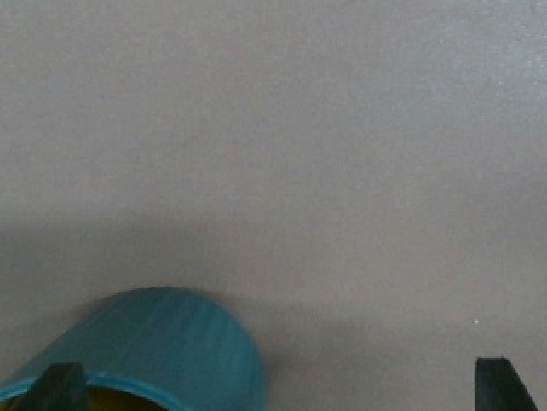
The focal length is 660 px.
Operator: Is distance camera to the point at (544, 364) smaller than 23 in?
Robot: yes
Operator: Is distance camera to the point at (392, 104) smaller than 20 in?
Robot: yes
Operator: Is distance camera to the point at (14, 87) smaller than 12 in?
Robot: yes
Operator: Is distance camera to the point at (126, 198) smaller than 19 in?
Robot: yes
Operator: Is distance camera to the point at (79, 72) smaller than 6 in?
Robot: no
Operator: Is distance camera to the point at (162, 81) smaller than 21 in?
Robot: yes
